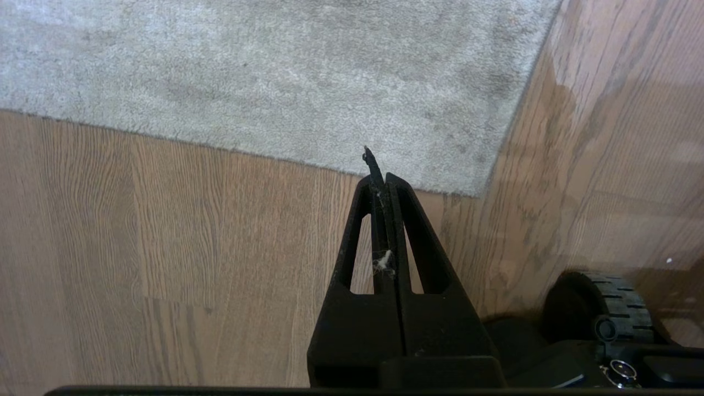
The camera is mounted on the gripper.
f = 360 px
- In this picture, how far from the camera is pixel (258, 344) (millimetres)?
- 632 mm
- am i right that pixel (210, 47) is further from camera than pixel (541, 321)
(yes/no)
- no
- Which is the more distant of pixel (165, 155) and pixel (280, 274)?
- pixel (280, 274)
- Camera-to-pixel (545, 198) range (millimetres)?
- 503 mm
